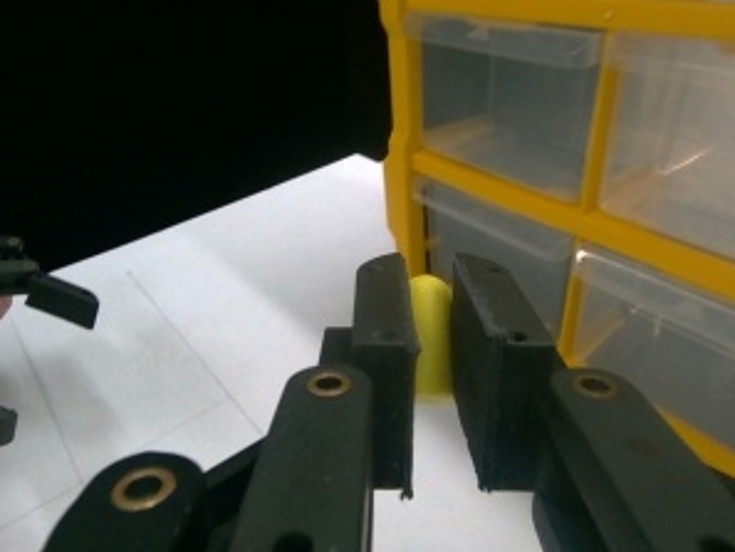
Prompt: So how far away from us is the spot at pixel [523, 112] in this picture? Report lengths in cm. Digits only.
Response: 26.3

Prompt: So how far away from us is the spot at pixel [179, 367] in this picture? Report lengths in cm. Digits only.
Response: 36.8

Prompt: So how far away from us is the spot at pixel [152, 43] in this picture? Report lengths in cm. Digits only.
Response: 83.5

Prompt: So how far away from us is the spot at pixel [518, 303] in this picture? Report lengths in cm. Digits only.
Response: 8.7

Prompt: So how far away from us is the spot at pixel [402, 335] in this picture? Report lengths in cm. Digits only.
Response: 8.0

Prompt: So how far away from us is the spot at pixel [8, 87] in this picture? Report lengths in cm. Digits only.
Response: 75.6

